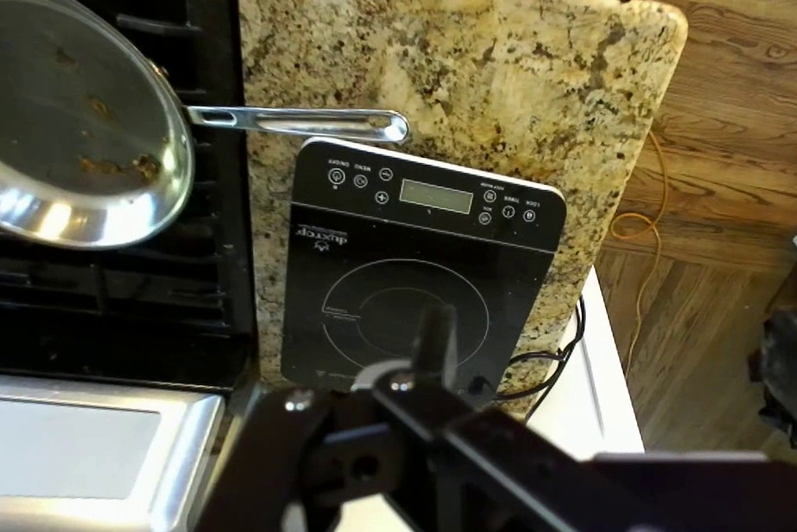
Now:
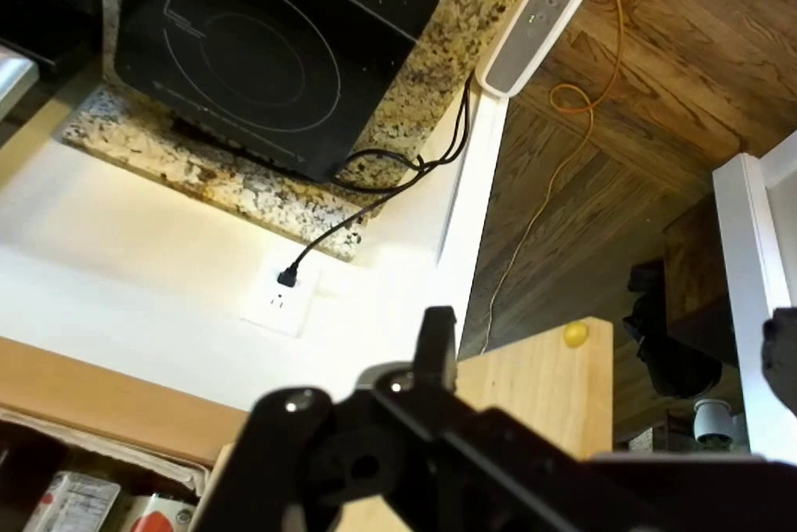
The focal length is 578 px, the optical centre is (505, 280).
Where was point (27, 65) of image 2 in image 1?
[216, 400]
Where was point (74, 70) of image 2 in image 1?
[243, 385]
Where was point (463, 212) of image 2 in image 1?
[603, 377]
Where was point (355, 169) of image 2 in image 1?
[504, 379]
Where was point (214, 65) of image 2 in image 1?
[371, 338]
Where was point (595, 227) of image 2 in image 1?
[696, 332]
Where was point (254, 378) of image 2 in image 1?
out of view
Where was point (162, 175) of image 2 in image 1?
hidden
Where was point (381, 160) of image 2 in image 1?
[527, 362]
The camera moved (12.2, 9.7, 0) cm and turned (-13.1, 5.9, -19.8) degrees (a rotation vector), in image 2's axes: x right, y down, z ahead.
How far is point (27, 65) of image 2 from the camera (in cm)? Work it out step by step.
Match in image 1: (216, 400)
Lens distortion: small
Without the rotation = (216, 400) rotated by (13.1, -5.9, 19.8) degrees = (136, 151)
Parallax in x = 136 - 27 = 109 px
Pixels from centre = 136 - 505 = -369 px
Depth = (focal length * move right - pixels from centre * move ahead) / parallax = (578 * 12.2 - (-369) * 0) / 109 = (7051.6 - 0) / 109 = 7051.6 / 109 = 64.7 cm
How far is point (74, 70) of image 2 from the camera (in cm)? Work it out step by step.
Match in image 1: (243, 385)
Lens distortion: small
Without the rotation = (243, 385) rotated by (13.1, -5.9, 19.8) degrees = (169, 145)
Parallax in x = 169 - 74 = 95 px
Pixels from centre = 169 - 505 = -336 px
Depth = (focal length * move right - pixels from centre * move ahead) / parallax = (578 * 12.2 - (-336) * 0) / 95 = (7051.6 - 0) / 95 = 7051.6 / 95 = 74.2 cm
